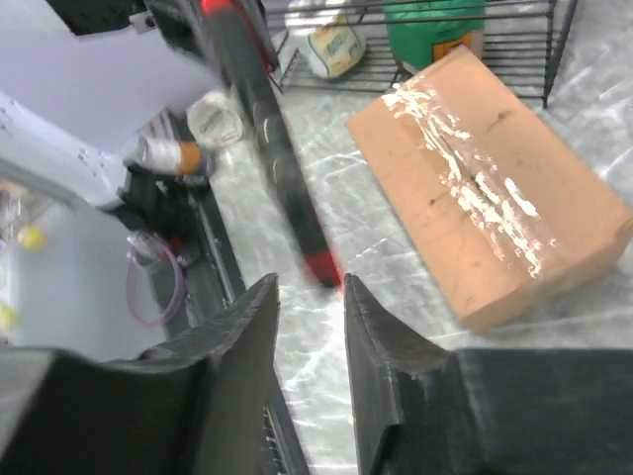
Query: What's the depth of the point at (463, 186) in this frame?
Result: 37.8 cm.
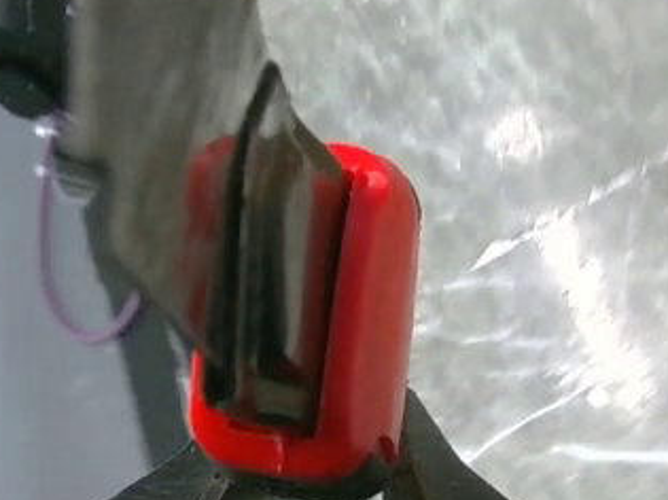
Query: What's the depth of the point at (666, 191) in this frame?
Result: 36.3 cm.
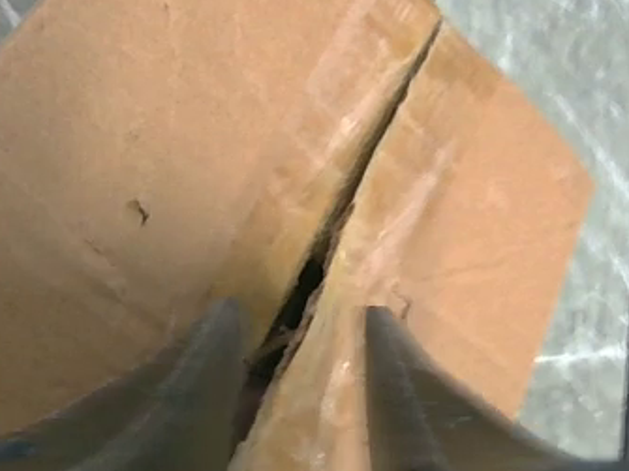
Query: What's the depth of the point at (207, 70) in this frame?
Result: 15.9 cm.
